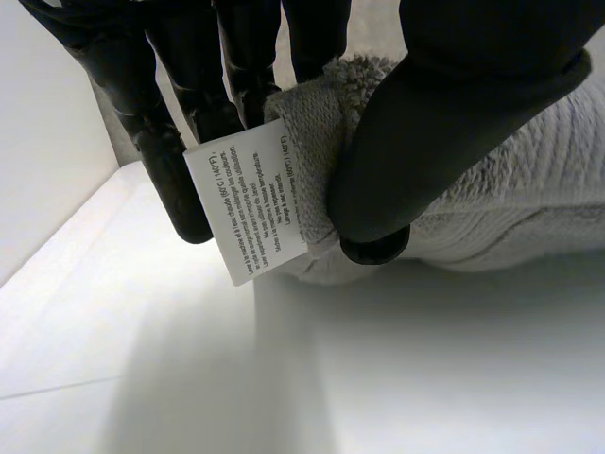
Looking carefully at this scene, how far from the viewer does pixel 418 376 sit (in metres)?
0.276

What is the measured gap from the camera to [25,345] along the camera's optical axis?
0.986ft

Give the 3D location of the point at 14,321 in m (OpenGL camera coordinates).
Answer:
(-0.251, -0.079, -0.320)

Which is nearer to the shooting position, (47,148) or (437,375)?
(437,375)

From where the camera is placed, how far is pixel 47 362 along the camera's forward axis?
0.288 metres

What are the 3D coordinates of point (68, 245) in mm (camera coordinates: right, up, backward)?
(-257, -17, -403)

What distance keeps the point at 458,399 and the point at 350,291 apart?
122mm

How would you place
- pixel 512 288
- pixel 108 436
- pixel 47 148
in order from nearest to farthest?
pixel 108 436 → pixel 512 288 → pixel 47 148

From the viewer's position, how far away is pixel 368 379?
276mm

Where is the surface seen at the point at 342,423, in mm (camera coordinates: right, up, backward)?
(27, -132, -253)

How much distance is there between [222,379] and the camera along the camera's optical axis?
10.85 inches

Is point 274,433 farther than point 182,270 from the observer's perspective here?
No

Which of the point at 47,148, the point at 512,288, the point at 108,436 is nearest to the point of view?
the point at 108,436

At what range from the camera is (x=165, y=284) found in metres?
0.351

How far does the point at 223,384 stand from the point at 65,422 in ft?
0.354

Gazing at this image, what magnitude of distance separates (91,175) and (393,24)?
0.572 m

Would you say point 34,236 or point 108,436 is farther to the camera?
point 34,236

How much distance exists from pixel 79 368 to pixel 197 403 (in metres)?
0.100

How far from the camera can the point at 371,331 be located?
309 millimetres

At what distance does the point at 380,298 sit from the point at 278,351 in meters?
0.104

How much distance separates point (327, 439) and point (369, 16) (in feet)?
2.157

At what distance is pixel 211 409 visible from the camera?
0.854 feet

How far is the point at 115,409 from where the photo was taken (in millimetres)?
260
